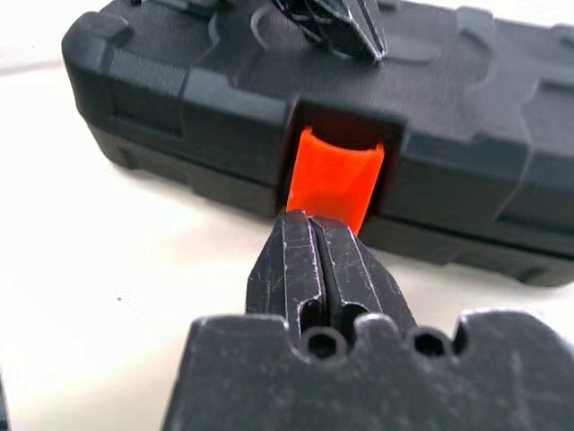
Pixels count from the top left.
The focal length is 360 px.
Checking: how far is the point at (105, 92) from my camera right now (m)?
=> about 0.134 meters
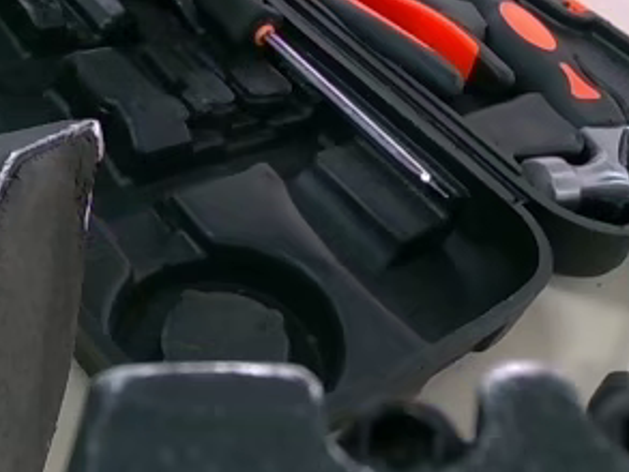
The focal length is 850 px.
Checking: how far is the point at (290, 239) from my camera right now (m)?
=> about 0.241 meters
